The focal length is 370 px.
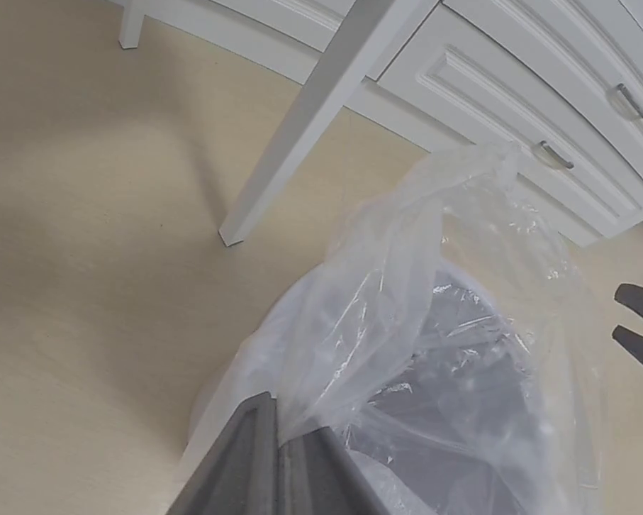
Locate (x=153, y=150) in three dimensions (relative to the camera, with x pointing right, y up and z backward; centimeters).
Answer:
(-22.0, 13.9, -43.7)

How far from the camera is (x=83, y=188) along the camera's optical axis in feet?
1.22

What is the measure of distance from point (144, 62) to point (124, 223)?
290mm

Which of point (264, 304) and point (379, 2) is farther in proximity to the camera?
point (264, 304)

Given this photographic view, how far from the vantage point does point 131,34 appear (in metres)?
0.45

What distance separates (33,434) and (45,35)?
55.9 centimetres

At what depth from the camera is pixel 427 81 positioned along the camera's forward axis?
0.59m

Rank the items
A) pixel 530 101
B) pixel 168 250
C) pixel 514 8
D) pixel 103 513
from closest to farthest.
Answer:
pixel 103 513 → pixel 168 250 → pixel 514 8 → pixel 530 101

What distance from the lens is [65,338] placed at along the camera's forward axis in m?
0.31

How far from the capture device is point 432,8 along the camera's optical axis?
47.1 centimetres

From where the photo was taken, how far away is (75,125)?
391mm

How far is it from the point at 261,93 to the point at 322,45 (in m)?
0.13

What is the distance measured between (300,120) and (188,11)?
0.45m

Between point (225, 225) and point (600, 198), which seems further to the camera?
point (600, 198)

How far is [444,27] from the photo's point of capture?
0.49 meters

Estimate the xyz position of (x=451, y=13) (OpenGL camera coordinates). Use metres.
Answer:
(0.207, 0.360, -0.473)

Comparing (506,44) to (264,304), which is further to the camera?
(506,44)

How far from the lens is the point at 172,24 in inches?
21.07

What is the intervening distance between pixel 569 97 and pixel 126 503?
85.0 cm

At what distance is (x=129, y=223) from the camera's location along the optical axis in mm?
387

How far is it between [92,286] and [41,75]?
32.8 centimetres

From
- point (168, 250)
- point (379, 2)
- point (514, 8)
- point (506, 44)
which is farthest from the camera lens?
point (506, 44)

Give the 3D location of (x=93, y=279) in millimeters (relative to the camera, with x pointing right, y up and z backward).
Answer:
(-239, -29, -345)
